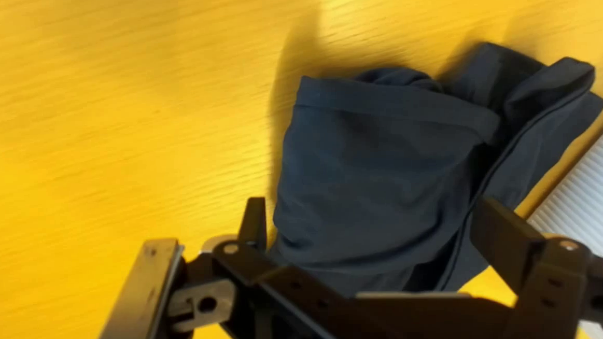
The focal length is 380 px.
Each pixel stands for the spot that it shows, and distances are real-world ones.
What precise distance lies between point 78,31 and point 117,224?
0.147 meters

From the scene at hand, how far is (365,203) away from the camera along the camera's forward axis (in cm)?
27.8

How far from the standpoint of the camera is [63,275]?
0.320m

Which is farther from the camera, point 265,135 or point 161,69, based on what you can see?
point 265,135

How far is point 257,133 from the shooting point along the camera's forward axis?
28.2 centimetres

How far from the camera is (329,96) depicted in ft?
0.801

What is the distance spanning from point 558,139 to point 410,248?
149 millimetres

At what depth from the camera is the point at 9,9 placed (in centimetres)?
21.6

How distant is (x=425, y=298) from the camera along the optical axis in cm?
9.4

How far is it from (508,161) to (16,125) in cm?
34.1

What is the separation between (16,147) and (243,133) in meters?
0.151

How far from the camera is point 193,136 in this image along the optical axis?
27.4cm

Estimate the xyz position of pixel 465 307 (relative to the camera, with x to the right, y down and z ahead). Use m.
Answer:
(0.039, 0.033, 0.091)

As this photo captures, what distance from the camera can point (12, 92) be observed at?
239mm

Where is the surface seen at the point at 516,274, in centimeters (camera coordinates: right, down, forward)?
(7.1, 3.5, 12.5)

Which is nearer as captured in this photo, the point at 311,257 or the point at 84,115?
the point at 84,115
